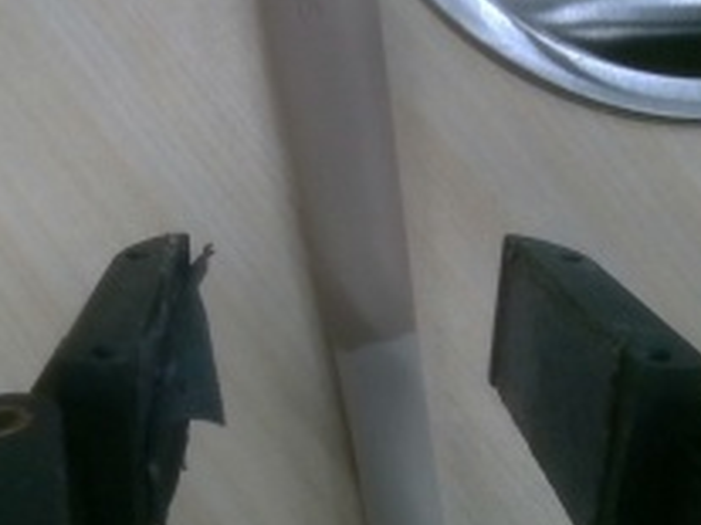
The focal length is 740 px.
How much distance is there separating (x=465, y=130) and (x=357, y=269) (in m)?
0.039

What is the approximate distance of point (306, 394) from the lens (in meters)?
0.140

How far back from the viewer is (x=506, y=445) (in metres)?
0.145

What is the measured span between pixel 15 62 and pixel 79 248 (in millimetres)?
42

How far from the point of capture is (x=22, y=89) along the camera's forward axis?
0.142m

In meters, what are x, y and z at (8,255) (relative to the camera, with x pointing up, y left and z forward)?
(0.001, 0.066, 0.135)

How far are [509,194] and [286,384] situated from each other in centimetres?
6.0

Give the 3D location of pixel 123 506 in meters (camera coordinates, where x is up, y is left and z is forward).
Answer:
(-0.024, 0.022, 0.070)

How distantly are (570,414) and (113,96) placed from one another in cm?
10.7

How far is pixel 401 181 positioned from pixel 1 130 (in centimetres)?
8.1

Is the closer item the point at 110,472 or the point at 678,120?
the point at 110,472

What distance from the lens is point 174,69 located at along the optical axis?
0.148 m

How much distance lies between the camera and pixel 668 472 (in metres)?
0.075

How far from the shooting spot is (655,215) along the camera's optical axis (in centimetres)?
16.1

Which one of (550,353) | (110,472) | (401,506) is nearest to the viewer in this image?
(110,472)

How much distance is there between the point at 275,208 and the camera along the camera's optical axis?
147 millimetres

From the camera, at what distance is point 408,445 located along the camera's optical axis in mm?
141

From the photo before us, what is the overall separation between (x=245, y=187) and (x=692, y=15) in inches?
4.17

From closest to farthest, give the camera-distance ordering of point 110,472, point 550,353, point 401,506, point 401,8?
point 110,472, point 550,353, point 401,506, point 401,8

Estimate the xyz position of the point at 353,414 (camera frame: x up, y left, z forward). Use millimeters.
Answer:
(-28, 0, 139)

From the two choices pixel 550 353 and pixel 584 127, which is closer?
pixel 550 353

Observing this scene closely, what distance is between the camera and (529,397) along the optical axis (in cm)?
9.4

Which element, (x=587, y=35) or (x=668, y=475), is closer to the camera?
(x=668, y=475)
